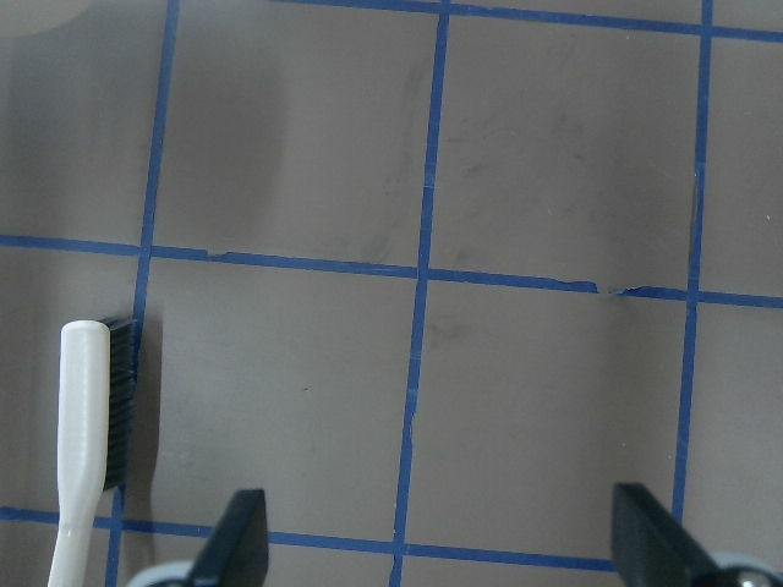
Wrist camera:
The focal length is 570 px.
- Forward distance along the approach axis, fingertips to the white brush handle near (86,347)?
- 28.3cm
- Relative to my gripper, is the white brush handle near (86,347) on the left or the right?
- left
